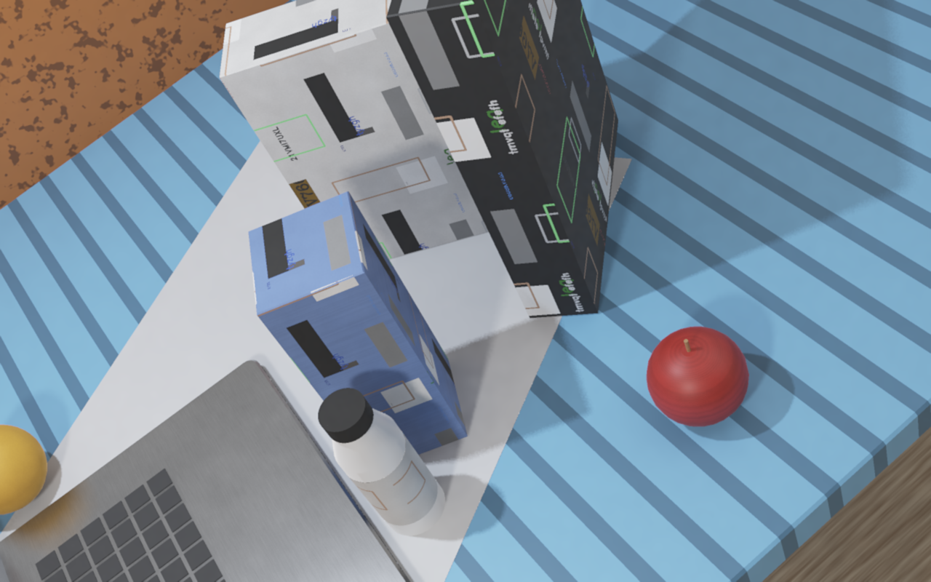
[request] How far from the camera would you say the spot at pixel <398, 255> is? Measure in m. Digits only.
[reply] 0.899
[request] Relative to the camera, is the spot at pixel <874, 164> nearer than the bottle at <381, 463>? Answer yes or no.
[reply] no
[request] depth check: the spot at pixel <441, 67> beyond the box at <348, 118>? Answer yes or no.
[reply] no
